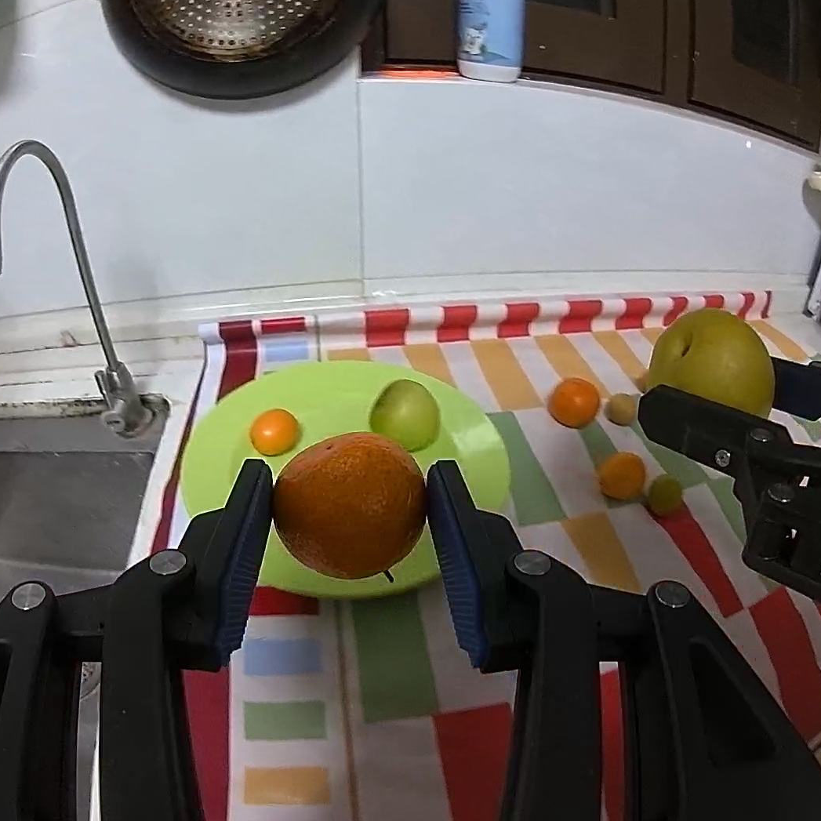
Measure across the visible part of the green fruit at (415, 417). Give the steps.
Physical span: about 4.9 cm
Endpoints: (378, 397), (439, 431)
Span in the image = sqrt((439 - 378)^2 + (431 - 397)^2) = 70 px
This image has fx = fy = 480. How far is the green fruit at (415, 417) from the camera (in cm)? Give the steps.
Depth = focal length * physical span / span in the image = 480 * 4.9 / 70 = 33.6 cm
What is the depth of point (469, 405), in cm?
35.8
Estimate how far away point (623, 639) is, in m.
0.060
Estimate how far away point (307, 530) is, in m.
0.105
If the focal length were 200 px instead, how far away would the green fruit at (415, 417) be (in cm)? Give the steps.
Depth = focal length * physical span / span in the image = 200 * 4.9 / 70 = 14.0 cm
